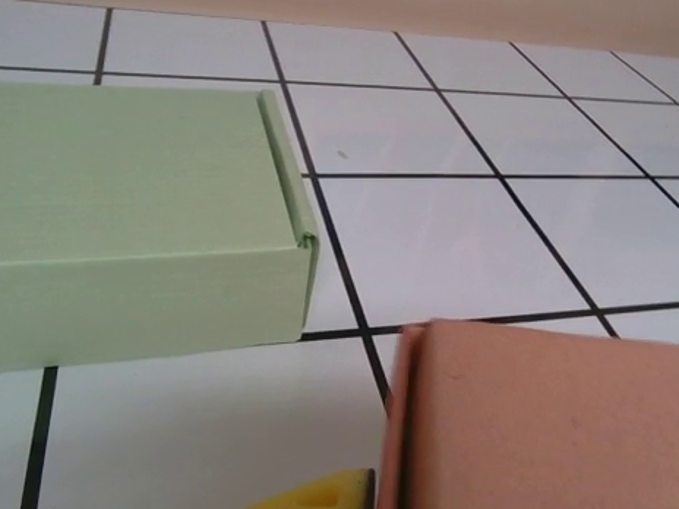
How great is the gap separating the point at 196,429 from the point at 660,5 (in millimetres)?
557

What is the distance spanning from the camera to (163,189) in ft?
0.614

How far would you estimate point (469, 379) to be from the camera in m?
0.068

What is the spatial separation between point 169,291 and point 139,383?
0.031 meters

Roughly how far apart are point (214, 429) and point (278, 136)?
0.107 metres

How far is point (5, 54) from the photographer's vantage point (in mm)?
329

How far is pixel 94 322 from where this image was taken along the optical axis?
172 millimetres

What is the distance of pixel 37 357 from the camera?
6.87 inches

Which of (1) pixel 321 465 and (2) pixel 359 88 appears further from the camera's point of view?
(2) pixel 359 88

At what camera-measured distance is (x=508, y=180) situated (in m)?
0.302

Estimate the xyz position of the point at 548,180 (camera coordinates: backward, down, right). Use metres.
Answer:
(-0.308, -0.040, 0.113)

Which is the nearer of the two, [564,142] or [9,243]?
[9,243]

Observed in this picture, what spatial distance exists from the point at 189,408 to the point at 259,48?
10.92 inches

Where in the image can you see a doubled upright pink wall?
(619, 486)

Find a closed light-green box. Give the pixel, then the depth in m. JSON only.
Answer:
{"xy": [92, 237], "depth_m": 0.166}

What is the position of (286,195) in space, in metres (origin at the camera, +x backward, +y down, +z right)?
(-0.195, -0.019, -0.017)

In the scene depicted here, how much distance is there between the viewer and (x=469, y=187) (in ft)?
0.952

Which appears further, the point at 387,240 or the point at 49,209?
the point at 387,240

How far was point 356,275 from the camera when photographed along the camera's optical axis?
22.8cm
